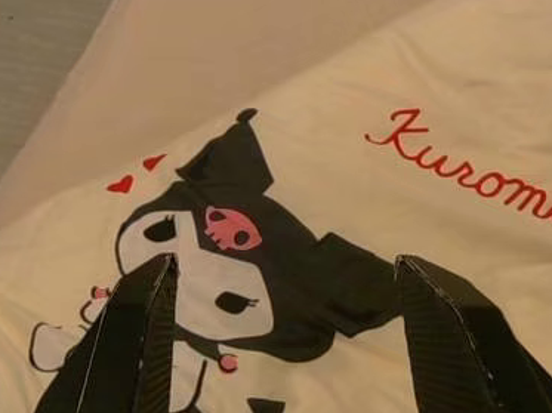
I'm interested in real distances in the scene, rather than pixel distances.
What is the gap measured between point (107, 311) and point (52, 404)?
17 millimetres

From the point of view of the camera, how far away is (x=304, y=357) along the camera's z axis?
0.972 feet

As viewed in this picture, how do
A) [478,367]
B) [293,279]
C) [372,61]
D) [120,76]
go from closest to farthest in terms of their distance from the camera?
[478,367], [293,279], [372,61], [120,76]

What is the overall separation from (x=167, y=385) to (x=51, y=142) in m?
0.468

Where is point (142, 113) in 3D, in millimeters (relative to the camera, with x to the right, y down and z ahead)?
(-120, -84, 539)

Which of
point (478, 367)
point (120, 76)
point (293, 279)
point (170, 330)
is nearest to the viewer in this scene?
point (478, 367)

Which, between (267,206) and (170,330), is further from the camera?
(267,206)

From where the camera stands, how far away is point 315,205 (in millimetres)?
376

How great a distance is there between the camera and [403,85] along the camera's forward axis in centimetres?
44.6

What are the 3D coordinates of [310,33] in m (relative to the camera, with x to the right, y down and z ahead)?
(0.034, -0.172, 0.601)

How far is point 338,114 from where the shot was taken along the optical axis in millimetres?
431

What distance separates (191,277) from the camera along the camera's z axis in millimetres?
324

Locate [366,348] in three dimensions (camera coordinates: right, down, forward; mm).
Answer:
(45, 72, 309)

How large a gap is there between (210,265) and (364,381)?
10.1 centimetres

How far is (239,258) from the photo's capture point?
1.110 feet

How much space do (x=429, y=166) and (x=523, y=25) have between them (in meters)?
0.157

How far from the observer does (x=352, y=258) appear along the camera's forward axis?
0.352 meters

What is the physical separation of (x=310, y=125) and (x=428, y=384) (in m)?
0.334

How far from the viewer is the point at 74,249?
337 mm

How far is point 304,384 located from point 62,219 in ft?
0.575

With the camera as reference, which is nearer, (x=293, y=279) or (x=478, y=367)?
(x=478, y=367)

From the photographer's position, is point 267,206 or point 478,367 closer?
point 478,367

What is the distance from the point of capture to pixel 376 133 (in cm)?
42.0
